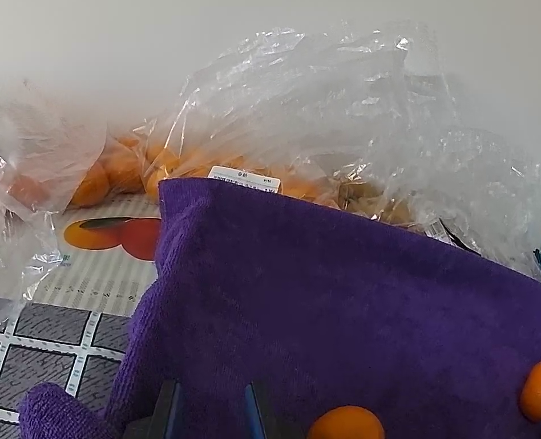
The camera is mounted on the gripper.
is the point at <78, 223> further away than 10 cm from cam
Reply YES or NO.

YES

is the point at <215, 41> further away than 20 cm from cam
Reply YES or NO.

YES

is the point at <244, 184> further away than 60 cm from cam
Reply YES or NO.

NO

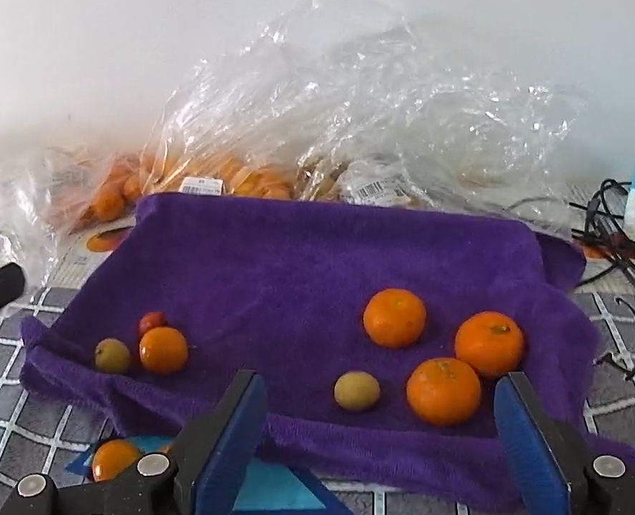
is the point at <151, 80> further away than 100 cm from cam
Reply YES or NO.

NO

is the point at <234, 117> further away than 30 cm from cam
Reply YES or NO.

YES

is the point at <524, 30> further away than 70 cm from cam
Reply YES or NO.

NO

